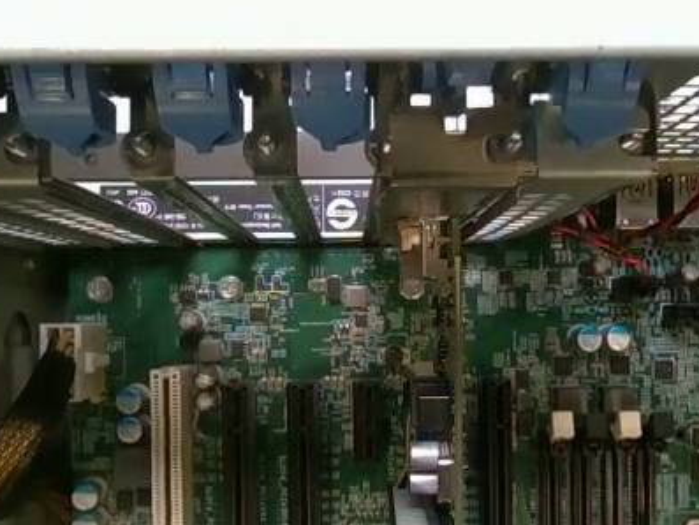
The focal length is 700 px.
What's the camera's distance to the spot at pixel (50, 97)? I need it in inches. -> The spot at pixel (50, 97) appears at a camera distance of 4.0 inches.
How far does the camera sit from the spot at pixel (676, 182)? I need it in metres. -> From the viewpoint of this photo, the spot at pixel (676, 182) is 0.210 metres away.
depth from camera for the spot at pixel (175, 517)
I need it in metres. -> The distance from the camera to the spot at pixel (175, 517) is 0.208 metres.
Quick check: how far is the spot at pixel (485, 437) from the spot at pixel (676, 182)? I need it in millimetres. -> The estimated distance from the spot at pixel (676, 182) to the spot at pixel (485, 437) is 99 millimetres.
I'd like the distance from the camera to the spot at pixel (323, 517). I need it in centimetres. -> Along the camera's viewing axis, the spot at pixel (323, 517) is 21.8 centimetres out.
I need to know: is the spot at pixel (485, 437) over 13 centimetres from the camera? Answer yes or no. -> yes
